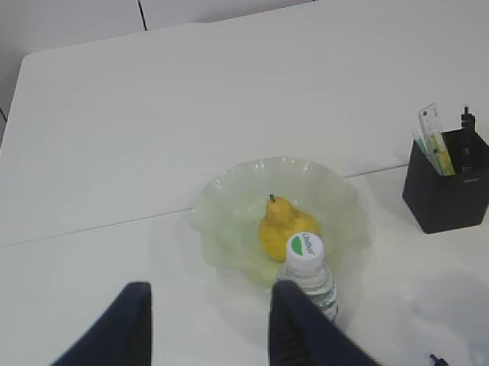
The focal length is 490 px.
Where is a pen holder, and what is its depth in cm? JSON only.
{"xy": [444, 203], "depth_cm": 58.7}
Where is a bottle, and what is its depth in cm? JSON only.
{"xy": [305, 268], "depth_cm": 41.7}
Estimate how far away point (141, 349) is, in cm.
10.3
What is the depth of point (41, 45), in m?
1.14
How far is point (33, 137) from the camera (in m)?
0.91
